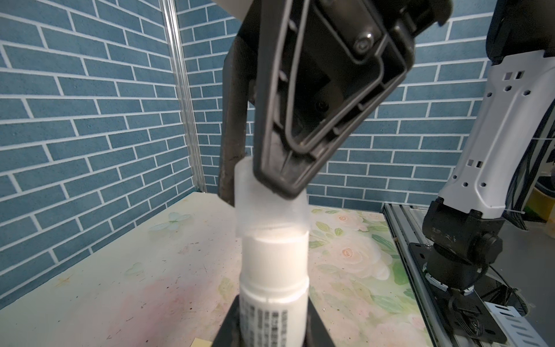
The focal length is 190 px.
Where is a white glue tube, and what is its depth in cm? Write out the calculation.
Position in the image: (284, 300)
Edge pixels: (242, 253), (307, 250)
Span in the image = √((307 - 242)² + (253 - 250)²) = 65 px
Physical span ≈ 2.1 cm
Depth = focal length × physical span / span in the image = 190 × 2.1 / 65 = 6.1 cm
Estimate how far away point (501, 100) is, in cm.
24.6
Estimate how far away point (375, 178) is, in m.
0.63
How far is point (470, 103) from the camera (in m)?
0.50
